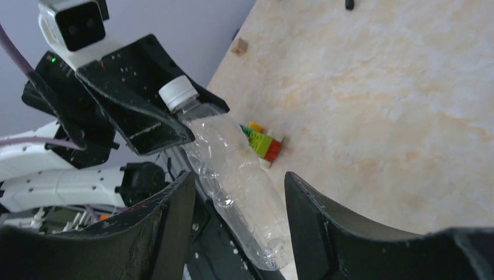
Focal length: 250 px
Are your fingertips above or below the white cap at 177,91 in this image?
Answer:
below
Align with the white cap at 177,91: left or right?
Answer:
left
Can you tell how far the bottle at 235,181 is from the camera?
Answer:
22.1 cm
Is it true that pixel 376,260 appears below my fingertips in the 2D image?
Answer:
yes
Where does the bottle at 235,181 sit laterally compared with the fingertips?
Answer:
0.6 cm left
